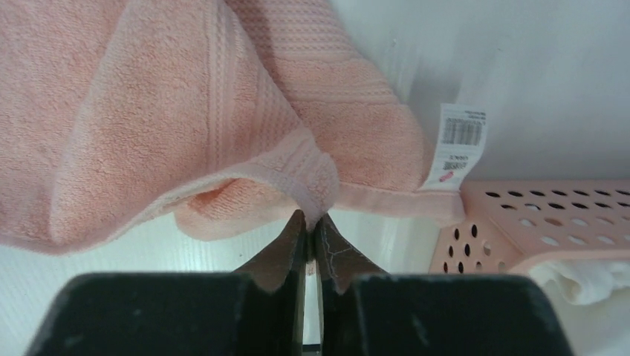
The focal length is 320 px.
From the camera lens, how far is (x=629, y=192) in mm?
204

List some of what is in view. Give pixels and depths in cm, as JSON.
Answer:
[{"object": "white barcode label", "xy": [458, 148], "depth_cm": 17.1}]

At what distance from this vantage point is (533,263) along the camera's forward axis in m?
0.141

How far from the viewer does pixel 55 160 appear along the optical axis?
17.8 cm

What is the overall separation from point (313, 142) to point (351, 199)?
0.131 feet

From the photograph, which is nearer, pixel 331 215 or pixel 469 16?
pixel 469 16

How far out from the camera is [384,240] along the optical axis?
0.771 ft

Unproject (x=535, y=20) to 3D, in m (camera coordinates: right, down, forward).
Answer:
(0.119, -0.085, 0.171)

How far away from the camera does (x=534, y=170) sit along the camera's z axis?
0.217 metres

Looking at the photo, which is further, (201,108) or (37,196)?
(37,196)

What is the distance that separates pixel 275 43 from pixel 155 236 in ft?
0.487

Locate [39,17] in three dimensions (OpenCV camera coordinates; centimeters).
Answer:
(-12.6, -7.5, 14.7)

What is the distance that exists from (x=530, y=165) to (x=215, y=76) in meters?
0.208

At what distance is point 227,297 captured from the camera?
35 mm

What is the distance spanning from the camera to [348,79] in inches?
6.66

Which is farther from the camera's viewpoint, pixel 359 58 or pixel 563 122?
pixel 563 122

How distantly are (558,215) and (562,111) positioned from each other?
0.231ft

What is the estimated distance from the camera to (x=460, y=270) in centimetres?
20.5
